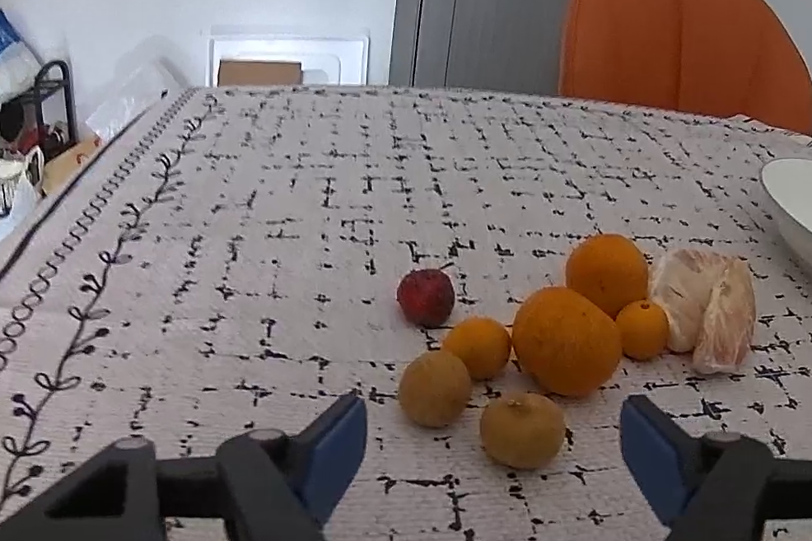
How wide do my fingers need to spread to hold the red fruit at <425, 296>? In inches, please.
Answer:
about 1.0 inches
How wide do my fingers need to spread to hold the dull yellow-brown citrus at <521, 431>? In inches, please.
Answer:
about 1.1 inches
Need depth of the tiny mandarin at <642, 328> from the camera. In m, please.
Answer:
about 0.253 meters
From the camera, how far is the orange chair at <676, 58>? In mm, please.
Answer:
about 887 millimeters
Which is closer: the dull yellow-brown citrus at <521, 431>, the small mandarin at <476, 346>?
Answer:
the dull yellow-brown citrus
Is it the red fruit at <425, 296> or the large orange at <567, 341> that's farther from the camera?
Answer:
the red fruit
